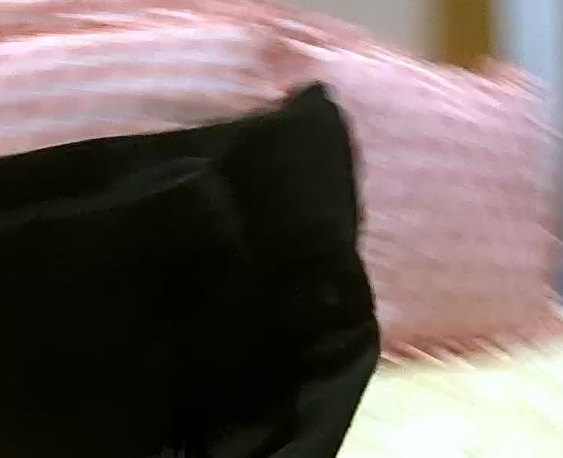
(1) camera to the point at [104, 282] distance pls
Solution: The point at [104, 282] sits about 0.087 m away.
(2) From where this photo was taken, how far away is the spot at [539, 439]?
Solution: That's 0.378 m.
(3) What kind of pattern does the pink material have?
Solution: It has pale and pink stripes.
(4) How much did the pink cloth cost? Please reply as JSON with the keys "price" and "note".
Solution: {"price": null, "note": "The photo doesn't show what it cost."}
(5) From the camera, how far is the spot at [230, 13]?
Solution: 0.551 m or so.
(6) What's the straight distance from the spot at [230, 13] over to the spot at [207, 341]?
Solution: My estimate is 0.545 m.
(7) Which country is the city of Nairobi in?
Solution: Kenya
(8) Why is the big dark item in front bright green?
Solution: It isn't green; it's black.
